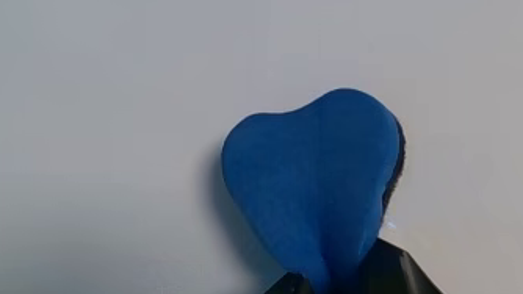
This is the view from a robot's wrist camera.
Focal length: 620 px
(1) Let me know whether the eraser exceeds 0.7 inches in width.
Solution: yes
